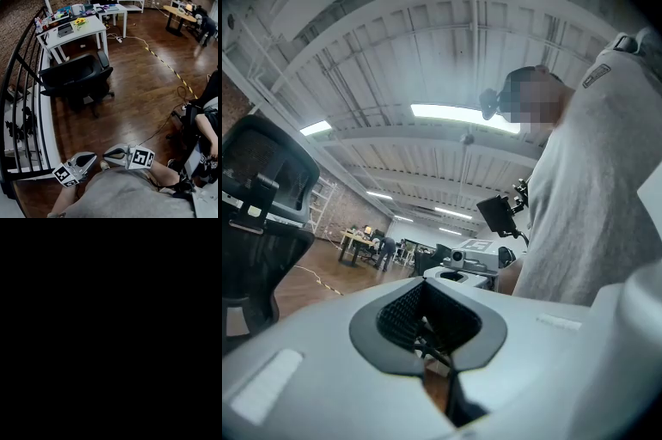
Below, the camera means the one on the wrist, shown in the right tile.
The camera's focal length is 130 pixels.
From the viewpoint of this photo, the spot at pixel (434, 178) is 3.5 m away.
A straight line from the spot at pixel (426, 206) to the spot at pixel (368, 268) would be 3.0 m long.
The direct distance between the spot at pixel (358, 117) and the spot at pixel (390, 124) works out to 0.8 m.
